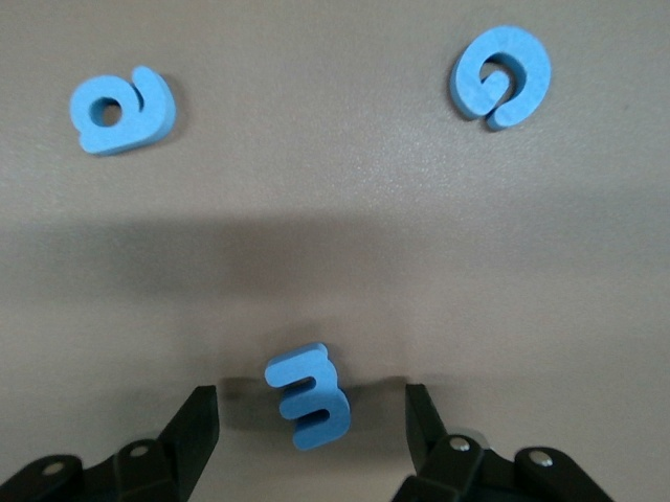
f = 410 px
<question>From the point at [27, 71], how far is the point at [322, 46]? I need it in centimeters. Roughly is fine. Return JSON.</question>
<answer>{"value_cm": 10}</answer>
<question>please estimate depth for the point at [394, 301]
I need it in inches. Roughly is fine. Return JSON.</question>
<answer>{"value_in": 6}</answer>
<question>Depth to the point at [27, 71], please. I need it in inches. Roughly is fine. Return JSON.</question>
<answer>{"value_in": 6}</answer>
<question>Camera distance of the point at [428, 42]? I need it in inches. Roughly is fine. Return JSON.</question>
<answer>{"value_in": 6}</answer>
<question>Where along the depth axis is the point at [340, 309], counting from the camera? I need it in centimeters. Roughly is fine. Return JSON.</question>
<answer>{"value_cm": 15}</answer>
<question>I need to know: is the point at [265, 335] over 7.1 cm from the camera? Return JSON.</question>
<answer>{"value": true}</answer>
